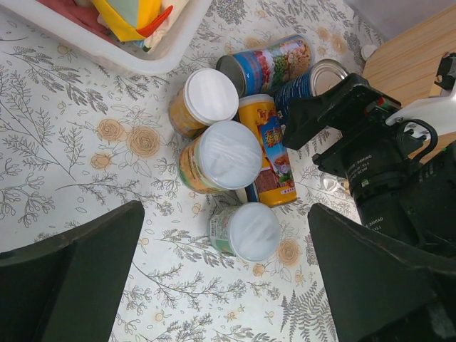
**From fingertips to the orange-yellow can at (274, 183), what's the distance, in inches?**
About 8 inches straight-line.

**you're the gripper. is the white basket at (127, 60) less than 10 inches from your fingertips? Return a boolean.**
True

